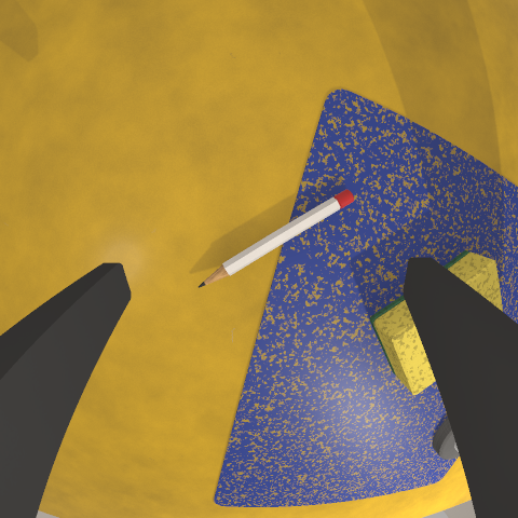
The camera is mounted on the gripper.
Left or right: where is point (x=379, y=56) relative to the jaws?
right

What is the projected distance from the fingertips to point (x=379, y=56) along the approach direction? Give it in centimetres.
15.0 cm

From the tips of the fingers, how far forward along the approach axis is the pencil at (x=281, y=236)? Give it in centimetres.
9.0 cm

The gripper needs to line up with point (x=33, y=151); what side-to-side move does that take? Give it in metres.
0.165 m to the left

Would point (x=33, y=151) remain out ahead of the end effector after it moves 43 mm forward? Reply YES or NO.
YES

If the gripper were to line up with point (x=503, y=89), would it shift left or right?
right

